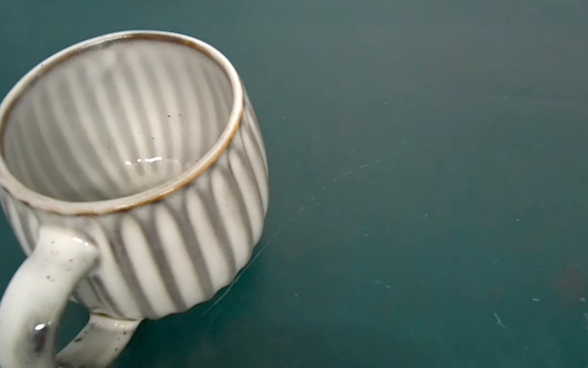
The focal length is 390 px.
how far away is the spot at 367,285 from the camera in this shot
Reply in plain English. The distance from the camera to the spot at 367,285 is 172 mm.
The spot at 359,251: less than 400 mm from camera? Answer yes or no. yes
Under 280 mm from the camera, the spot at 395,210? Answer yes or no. yes
